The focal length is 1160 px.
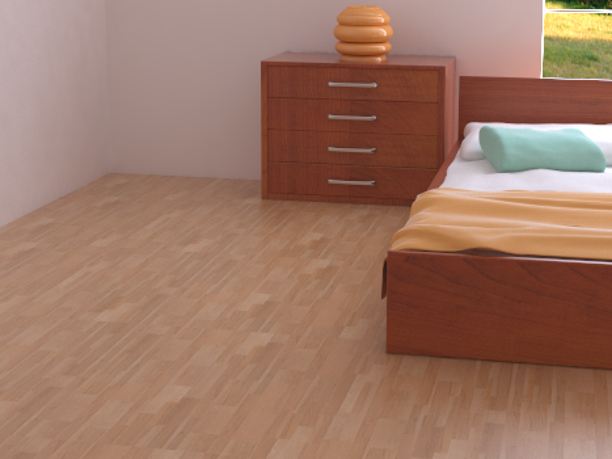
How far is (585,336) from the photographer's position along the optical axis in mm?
3168

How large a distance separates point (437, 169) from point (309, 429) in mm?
2360

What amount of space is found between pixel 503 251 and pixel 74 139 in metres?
2.73

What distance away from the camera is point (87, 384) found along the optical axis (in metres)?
3.11

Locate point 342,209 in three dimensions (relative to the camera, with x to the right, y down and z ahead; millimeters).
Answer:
(159, -89, 5024)

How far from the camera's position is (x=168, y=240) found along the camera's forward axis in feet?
14.8

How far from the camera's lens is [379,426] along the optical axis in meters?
2.83

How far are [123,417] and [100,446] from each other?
0.17 m

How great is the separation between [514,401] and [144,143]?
124 inches

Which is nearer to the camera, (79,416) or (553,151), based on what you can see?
(79,416)

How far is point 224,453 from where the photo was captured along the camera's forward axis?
8.87ft

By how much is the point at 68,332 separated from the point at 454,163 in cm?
168

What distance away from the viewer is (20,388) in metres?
3.08

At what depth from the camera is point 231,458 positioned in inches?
105

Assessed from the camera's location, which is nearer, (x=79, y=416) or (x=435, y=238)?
(x=79, y=416)

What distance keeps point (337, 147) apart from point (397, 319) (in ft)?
6.25

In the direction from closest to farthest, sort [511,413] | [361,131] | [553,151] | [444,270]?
[511,413]
[444,270]
[553,151]
[361,131]

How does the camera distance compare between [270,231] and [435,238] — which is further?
[270,231]

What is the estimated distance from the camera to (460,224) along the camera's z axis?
3431mm

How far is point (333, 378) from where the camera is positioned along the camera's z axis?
3137 mm

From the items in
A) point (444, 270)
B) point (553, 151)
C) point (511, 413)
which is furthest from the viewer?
point (553, 151)

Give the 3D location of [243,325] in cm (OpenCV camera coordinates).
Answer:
(-19, 29, 355)

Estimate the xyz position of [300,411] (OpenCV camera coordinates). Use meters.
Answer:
(-0.01, 0.45, 2.93)
